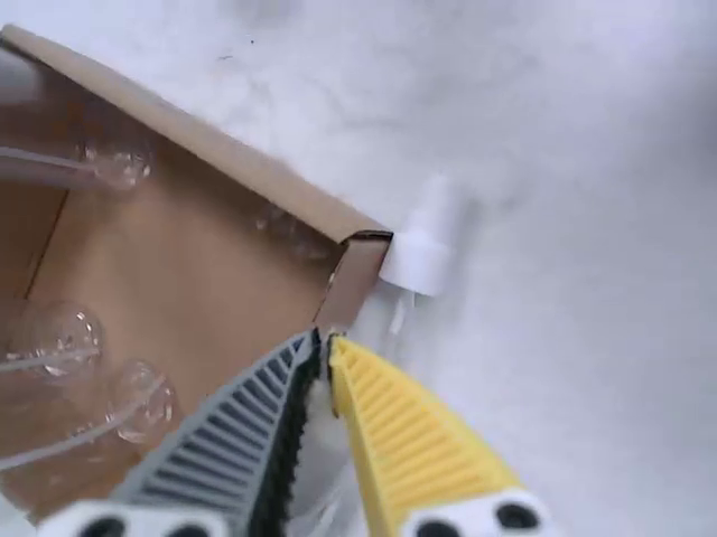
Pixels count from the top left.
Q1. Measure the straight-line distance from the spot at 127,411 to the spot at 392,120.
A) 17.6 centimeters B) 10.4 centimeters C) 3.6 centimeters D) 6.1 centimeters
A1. A

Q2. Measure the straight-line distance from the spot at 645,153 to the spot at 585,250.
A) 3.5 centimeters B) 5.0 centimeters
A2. A

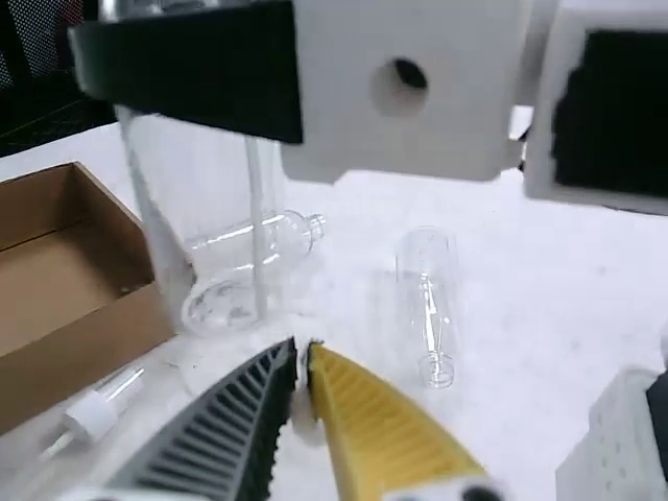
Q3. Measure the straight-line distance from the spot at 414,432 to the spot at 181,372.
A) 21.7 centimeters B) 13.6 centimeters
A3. A

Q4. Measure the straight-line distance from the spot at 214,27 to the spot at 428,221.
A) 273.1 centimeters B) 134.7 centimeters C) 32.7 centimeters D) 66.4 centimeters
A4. C

